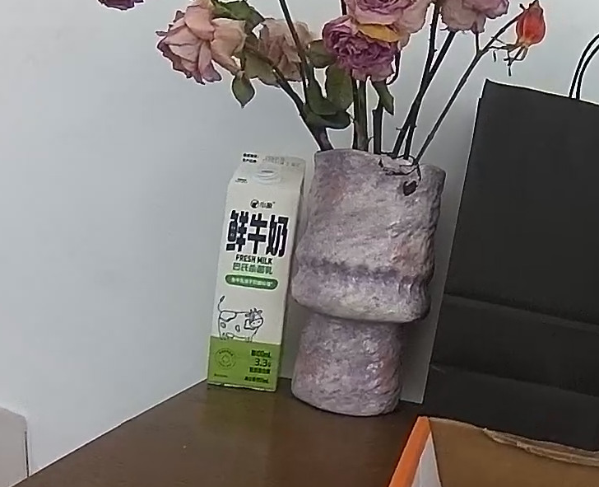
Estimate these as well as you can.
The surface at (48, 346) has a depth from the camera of 82.0cm.
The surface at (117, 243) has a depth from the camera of 77.8cm.
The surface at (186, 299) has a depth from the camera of 74.5cm.
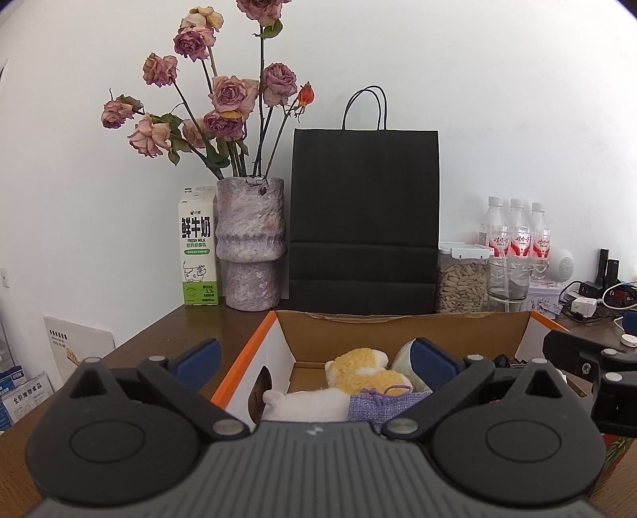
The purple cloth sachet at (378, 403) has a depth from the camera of 18.8cm.
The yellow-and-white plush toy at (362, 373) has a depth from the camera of 23.0cm.
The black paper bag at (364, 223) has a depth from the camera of 49.2cm.
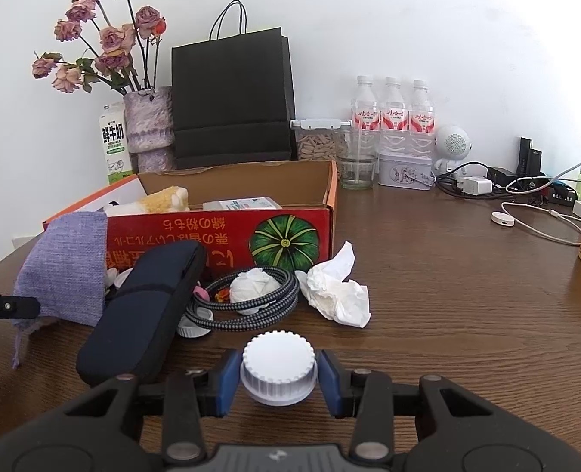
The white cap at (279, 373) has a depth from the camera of 12.5cm.
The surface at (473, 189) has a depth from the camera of 56.4cm.
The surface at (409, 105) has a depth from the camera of 64.2cm.
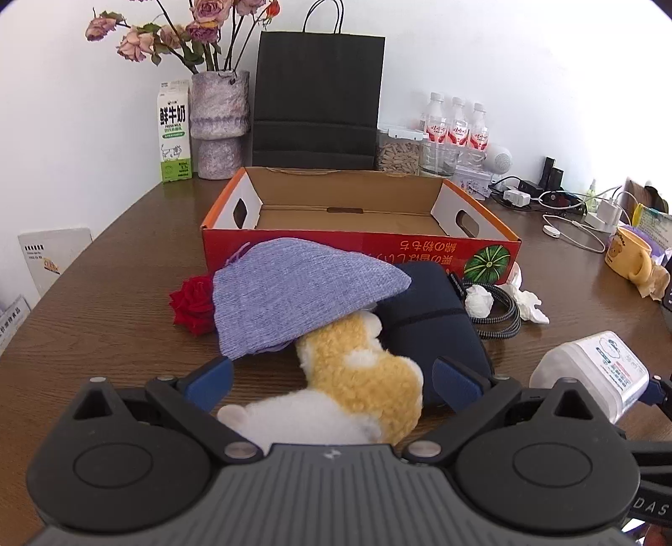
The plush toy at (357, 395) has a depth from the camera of 15.5cm.
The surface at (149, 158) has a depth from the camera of 68.1cm.
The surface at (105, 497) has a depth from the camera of 3.5cm.
